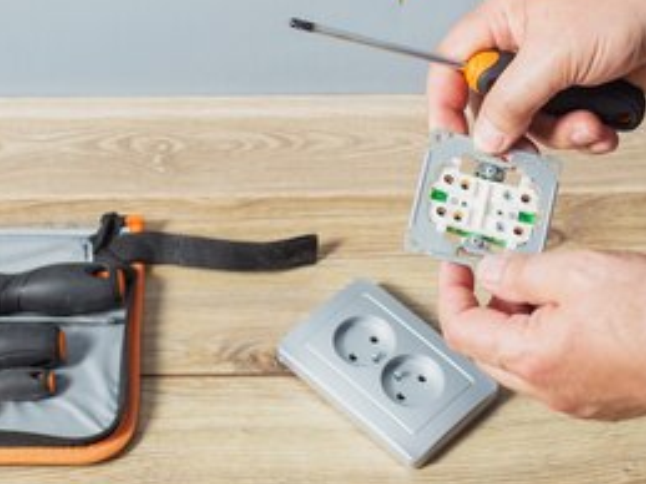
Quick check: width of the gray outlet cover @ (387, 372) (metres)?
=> 0.07 meters
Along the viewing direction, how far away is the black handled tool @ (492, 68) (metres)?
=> 1.32 meters
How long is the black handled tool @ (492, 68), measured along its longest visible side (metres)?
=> 0.19 meters
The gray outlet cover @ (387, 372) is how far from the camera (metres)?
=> 1.52 meters
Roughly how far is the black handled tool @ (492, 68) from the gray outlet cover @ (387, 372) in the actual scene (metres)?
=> 0.26 meters
